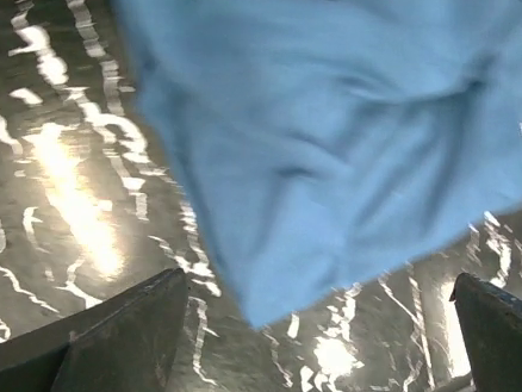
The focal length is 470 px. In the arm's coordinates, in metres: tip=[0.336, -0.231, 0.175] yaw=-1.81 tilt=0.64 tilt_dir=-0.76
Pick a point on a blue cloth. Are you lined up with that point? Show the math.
Blue cloth: at (339, 81)
Spot straight below the gripper: (247, 188)
Gap right in the image ≈ 0.047 m
Gap up in the image ≈ 0.058 m
Image right, in the arm's axes = (cos(yaw), sin(yaw)) = (cos(-1.81), sin(-1.81)) = (-0.237, -0.972)
Image up, in the arm's axes = (-sin(yaw), cos(yaw)) = (0.972, -0.237)
Move = gap right · image right + gap up · image up = 0.047 · (-0.237, -0.972) + 0.058 · (0.972, -0.237) = (0.045, -0.059) m
Target = tip + move = (0.336, -0.231) + (0.045, -0.059) = (0.381, -0.290) m
Length of the move = √(0.045² + (-0.059)²) = 0.074 m
Lined up (within 0.02 m)? 0.074 ≥ 0.02, so no
